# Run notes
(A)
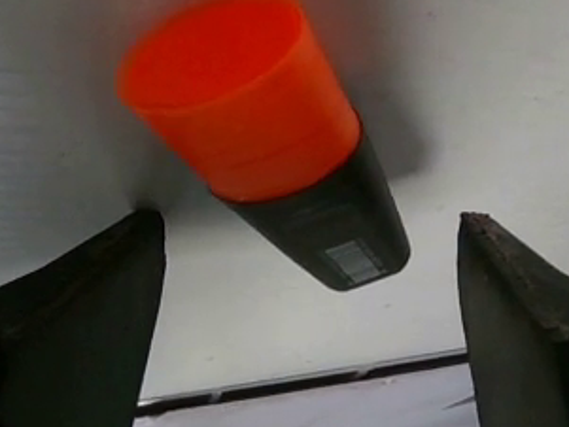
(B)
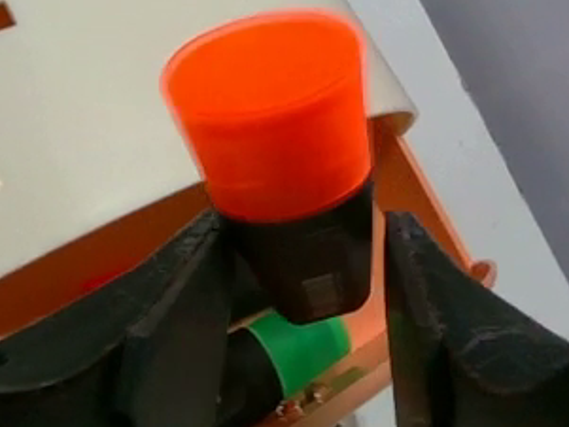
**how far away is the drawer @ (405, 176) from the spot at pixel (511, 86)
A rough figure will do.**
43 centimetres

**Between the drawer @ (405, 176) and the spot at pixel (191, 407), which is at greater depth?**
the drawer @ (405, 176)

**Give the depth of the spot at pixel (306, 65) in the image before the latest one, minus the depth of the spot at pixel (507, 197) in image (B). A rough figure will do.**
-52 centimetres

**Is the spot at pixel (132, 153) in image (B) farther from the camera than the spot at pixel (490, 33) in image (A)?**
yes

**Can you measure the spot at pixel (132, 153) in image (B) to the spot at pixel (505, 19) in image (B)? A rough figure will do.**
56 centimetres

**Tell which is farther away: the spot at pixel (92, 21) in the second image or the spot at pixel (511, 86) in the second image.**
the spot at pixel (511, 86) in the second image

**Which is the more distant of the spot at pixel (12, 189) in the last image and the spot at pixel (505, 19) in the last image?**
the spot at pixel (505, 19) in the last image

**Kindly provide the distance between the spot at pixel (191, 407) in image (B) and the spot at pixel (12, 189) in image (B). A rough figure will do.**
8 centimetres

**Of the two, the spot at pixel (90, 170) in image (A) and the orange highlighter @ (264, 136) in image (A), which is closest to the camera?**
the orange highlighter @ (264, 136) in image (A)

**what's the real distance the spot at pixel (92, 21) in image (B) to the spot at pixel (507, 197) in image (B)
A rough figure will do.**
50 centimetres

